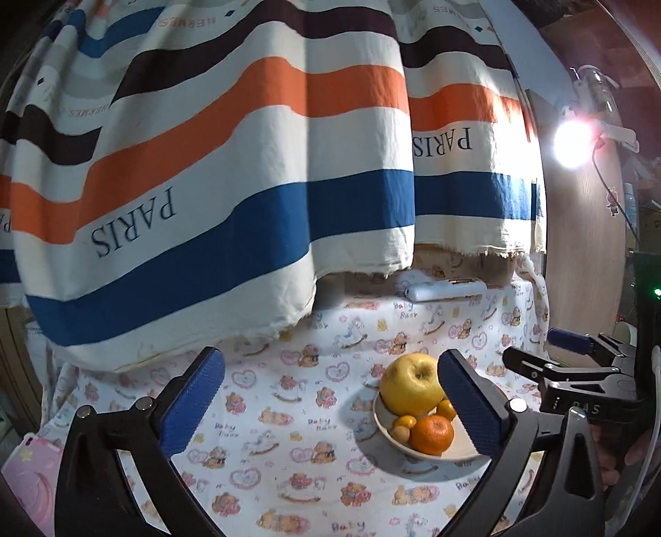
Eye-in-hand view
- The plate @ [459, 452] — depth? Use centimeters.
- 21.2 cm.
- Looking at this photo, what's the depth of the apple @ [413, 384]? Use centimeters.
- 27.2 cm.
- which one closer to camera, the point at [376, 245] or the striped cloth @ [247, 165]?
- The striped cloth @ [247, 165].
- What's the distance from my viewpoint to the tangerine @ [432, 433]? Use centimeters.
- 21.7 cm.
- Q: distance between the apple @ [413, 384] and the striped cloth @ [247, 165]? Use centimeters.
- 29.2 cm.
